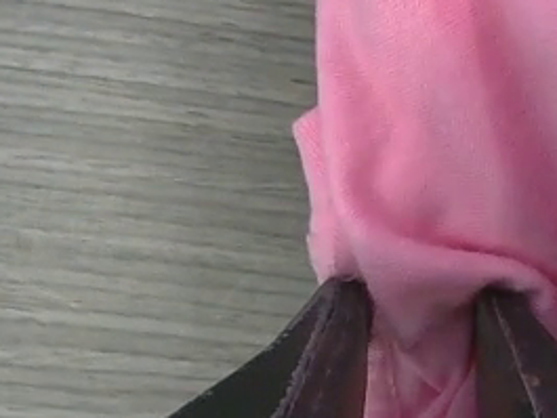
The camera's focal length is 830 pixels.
- Tell me the distance between the camera and point (223, 337). Report lengths in inches.
= 6.3
- At what distance from the camera does point (49, 311) appear (inches)?
= 6.4
- depth from camera for point (183, 82)
Report lengths in inches.
= 5.9
- camera to point (419, 381) distance pls
Report lengths in inches.
= 5.3
